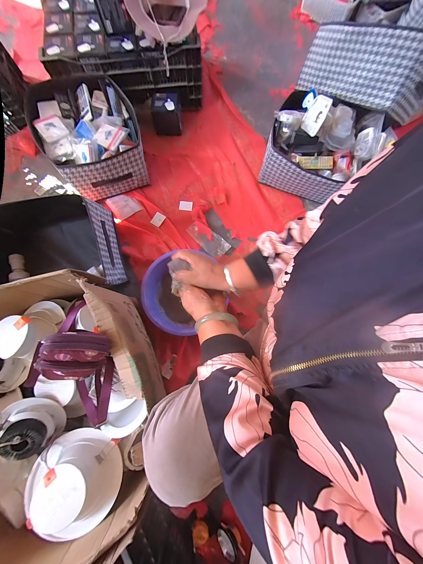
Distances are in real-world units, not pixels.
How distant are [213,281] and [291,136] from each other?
710 millimetres

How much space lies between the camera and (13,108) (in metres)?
0.92

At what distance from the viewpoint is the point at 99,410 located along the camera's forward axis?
1.534 feet

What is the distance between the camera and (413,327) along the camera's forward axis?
0.14 meters

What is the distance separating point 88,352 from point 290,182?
0.91 m

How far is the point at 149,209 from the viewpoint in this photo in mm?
878

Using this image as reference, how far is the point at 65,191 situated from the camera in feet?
2.80

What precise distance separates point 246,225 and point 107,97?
774mm

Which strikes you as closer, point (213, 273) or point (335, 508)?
point (335, 508)

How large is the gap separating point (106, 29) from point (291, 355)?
1.34 metres

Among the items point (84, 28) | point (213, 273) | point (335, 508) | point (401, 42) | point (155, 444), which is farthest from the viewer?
point (84, 28)

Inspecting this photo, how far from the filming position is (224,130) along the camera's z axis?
1.01 meters

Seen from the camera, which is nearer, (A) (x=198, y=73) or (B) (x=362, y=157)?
(B) (x=362, y=157)

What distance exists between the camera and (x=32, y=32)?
1.23 metres

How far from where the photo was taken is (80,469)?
42.0cm

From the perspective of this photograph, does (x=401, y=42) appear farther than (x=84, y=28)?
No

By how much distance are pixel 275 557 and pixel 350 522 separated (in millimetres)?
63

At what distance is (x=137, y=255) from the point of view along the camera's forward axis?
2.693ft

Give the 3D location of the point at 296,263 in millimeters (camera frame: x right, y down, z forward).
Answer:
(111, -25, 273)

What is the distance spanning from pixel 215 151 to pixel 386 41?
2.102 feet

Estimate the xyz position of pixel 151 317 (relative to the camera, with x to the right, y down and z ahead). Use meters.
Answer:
(-0.196, 0.114, 0.670)

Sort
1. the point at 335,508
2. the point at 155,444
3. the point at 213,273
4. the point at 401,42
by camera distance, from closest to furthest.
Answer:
the point at 335,508 → the point at 155,444 → the point at 213,273 → the point at 401,42

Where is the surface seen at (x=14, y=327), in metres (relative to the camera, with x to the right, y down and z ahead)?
(-0.455, 0.106, 0.478)
